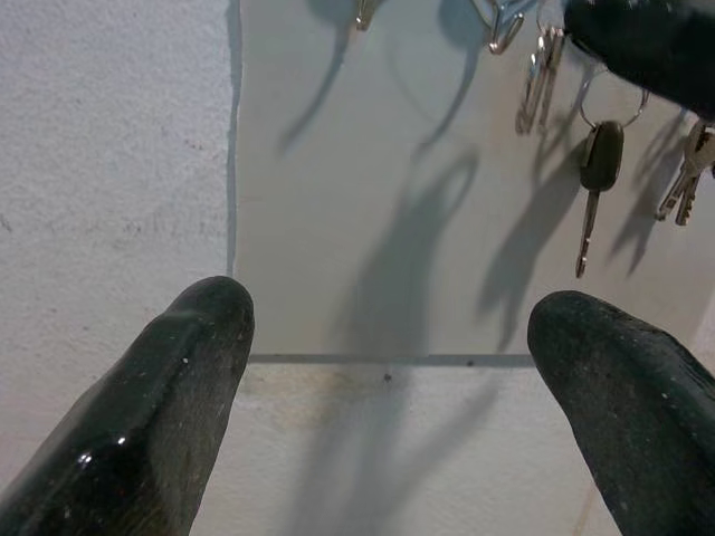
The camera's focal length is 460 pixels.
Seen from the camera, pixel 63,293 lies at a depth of 8.8 inches.
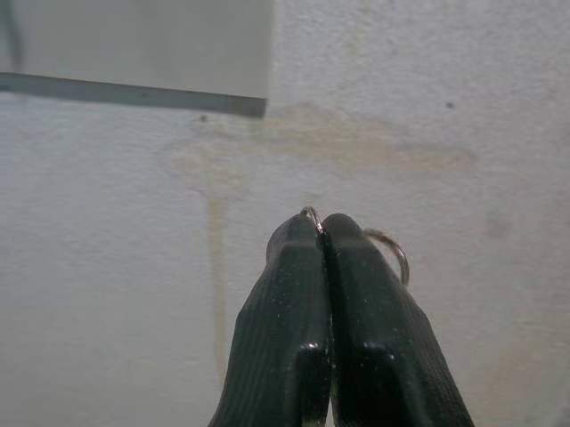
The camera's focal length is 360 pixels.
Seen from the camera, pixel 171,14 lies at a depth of 6.6 inches.
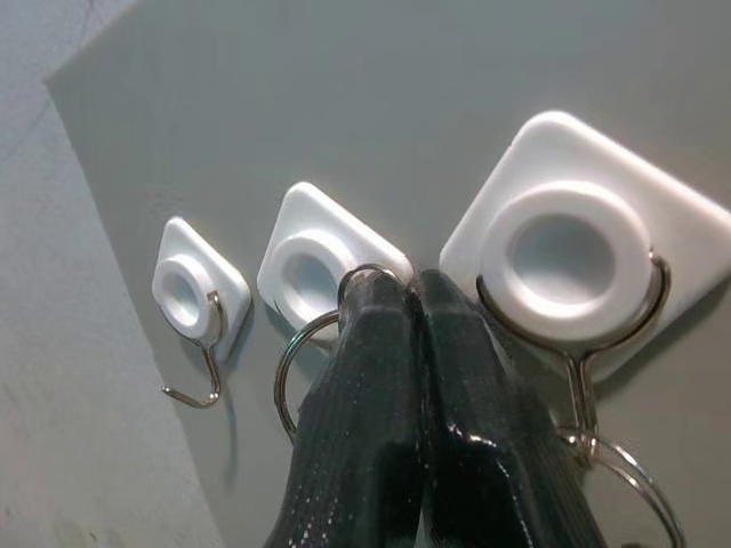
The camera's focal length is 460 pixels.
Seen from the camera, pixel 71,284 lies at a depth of 8.3 inches.
